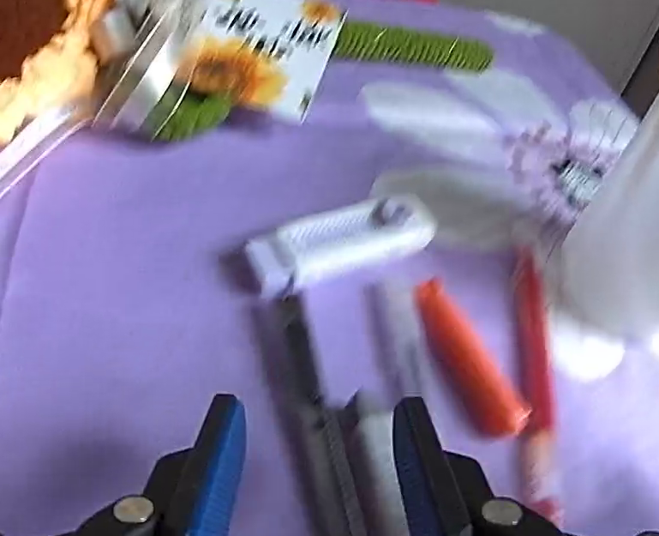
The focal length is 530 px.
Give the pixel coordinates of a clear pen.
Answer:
(395,353)

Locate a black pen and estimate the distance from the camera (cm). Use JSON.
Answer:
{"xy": [316, 448], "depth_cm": 16.2}

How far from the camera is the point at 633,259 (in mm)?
189

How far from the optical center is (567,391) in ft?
0.638

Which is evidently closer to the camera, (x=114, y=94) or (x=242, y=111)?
(x=114, y=94)

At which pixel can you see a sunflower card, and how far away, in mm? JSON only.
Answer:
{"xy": [258, 58], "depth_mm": 248}

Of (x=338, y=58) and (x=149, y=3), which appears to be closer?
(x=149, y=3)

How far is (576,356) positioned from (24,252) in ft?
0.767

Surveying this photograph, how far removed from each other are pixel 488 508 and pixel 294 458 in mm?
94

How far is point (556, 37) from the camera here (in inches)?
16.31

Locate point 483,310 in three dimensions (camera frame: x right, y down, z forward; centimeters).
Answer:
(6.4, 1.8, 21.2)

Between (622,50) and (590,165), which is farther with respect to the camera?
(622,50)

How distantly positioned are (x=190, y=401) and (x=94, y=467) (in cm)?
3.9

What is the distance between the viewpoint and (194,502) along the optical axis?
0.266 feet

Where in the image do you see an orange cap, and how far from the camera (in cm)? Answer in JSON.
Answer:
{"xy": [467, 358], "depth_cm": 18.6}

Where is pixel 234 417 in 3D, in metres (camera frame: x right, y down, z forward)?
(-0.021, 0.033, 0.113)

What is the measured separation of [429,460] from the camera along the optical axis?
0.308 feet

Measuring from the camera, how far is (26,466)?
0.456ft

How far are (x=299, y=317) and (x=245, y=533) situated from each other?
7.6 cm

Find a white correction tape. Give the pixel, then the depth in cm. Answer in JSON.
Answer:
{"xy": [344, 237], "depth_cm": 20.3}

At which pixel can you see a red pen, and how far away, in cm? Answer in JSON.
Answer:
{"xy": [531, 353], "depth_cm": 19.9}

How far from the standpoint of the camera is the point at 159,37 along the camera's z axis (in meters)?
0.207

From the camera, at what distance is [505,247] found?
23.7 centimetres
